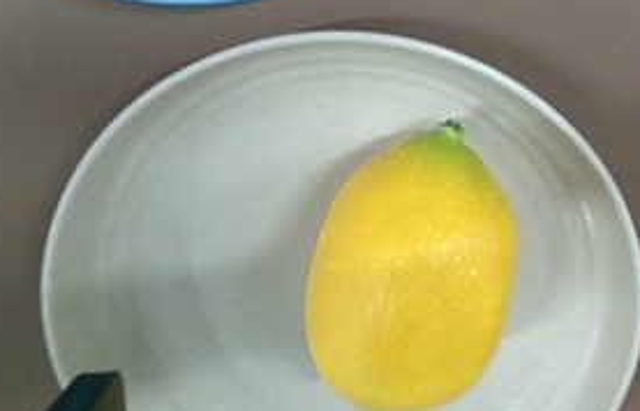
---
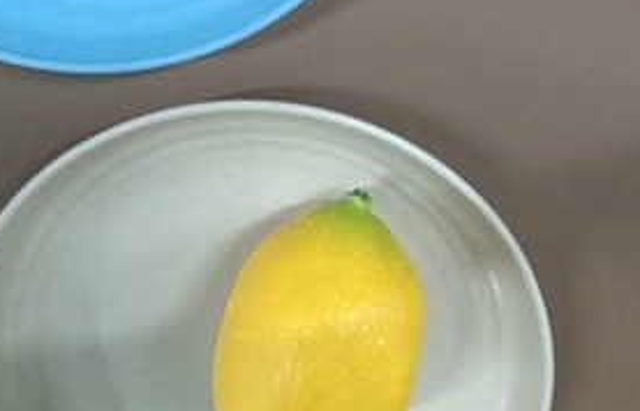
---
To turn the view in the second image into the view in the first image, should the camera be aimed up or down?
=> down
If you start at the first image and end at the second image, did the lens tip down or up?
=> up
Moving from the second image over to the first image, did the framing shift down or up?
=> down
